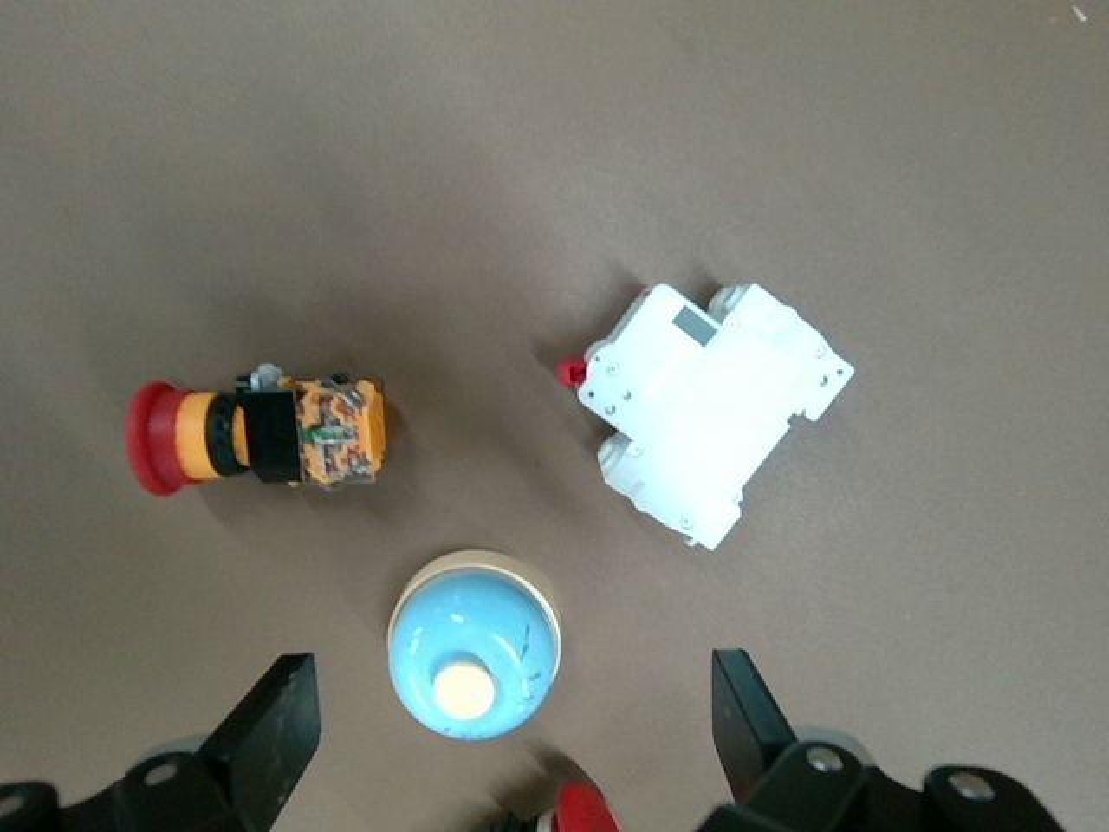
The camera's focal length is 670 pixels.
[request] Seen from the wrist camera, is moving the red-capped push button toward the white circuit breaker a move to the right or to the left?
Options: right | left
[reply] right
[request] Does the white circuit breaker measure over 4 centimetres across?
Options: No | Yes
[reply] Yes
